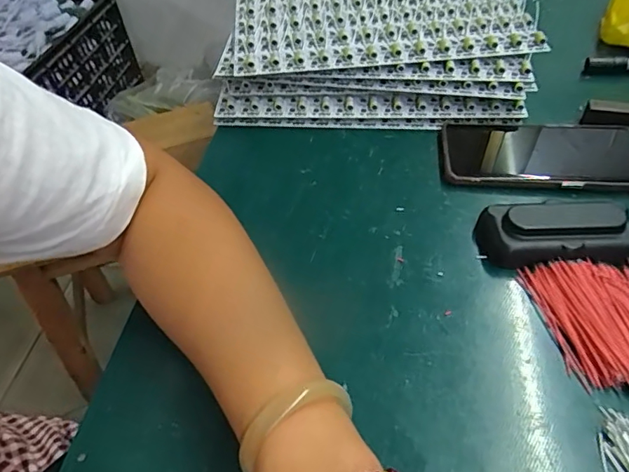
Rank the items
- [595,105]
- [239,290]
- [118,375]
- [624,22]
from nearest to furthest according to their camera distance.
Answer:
[239,290] < [118,375] < [595,105] < [624,22]

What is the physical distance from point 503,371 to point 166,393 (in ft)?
0.687

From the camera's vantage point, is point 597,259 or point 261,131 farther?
point 261,131

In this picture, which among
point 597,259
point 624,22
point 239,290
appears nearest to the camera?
point 239,290

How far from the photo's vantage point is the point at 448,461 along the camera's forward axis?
10.82 inches

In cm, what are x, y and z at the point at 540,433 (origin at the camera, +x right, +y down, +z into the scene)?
(12.9, 11.3, 28.1)

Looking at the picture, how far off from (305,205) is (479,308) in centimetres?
15.9

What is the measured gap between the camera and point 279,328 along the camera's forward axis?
26.8cm

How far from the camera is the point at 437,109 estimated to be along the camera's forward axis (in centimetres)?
46.4

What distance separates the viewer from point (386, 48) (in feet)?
1.532

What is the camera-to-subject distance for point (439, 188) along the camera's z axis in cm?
41.8

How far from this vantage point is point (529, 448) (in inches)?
10.88

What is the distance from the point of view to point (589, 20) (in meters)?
1.023

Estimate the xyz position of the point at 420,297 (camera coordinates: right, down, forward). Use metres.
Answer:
(0.074, 0.043, 0.345)

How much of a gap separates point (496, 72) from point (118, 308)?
1.057 m

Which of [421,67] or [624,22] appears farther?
[624,22]

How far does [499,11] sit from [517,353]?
0.352 meters

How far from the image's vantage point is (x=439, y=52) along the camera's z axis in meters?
0.461

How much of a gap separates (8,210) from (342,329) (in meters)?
0.204

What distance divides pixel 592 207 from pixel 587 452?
169 mm

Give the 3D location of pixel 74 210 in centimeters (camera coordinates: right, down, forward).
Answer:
(-12.7, -1.3, 26.4)

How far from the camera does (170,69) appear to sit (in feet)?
5.464

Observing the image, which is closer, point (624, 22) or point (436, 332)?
point (436, 332)
